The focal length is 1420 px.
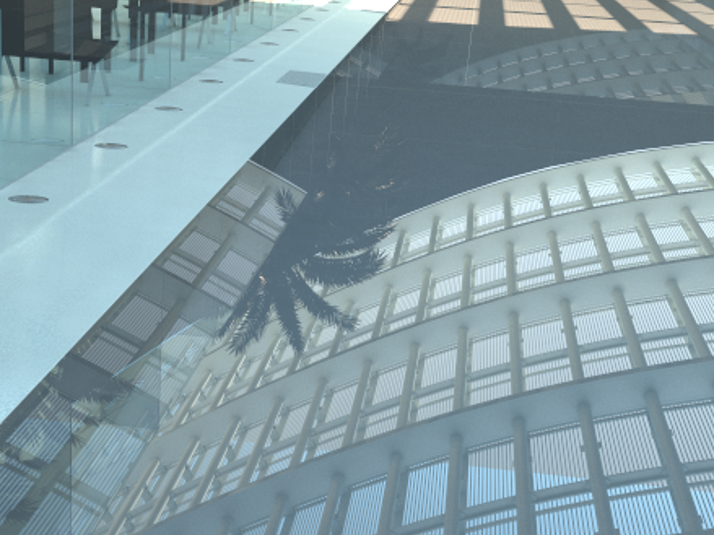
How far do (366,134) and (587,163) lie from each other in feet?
5.05

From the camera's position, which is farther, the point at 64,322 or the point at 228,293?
the point at 228,293

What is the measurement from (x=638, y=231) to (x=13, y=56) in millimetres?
3279

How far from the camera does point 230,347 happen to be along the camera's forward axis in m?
5.10

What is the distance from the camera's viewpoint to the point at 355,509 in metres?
3.75

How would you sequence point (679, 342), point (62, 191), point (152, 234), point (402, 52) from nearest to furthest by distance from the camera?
point (679, 342)
point (152, 234)
point (62, 191)
point (402, 52)

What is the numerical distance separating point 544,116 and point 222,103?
8.42ft

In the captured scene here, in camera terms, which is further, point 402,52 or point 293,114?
point 402,52

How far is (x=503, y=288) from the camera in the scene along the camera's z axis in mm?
6253

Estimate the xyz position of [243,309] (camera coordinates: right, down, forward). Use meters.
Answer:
(-0.44, 0.16, 5.60)

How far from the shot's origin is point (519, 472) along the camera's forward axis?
4.13 m

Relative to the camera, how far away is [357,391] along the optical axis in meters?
4.73

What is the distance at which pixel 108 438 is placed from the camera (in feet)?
13.5

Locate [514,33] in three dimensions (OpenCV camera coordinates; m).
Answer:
(1.96, -2.85, 19.30)

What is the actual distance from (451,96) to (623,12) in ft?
42.8

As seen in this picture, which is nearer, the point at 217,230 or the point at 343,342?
the point at 343,342

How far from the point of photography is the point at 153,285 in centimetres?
585

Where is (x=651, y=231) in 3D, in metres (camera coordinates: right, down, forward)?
(1.51, -0.16, 7.68)

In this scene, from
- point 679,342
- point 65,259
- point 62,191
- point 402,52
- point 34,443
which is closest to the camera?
point 34,443

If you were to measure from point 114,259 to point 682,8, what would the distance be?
72.3 ft

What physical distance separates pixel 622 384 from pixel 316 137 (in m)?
5.17

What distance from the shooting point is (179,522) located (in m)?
3.57

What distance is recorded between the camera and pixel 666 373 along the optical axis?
206 inches
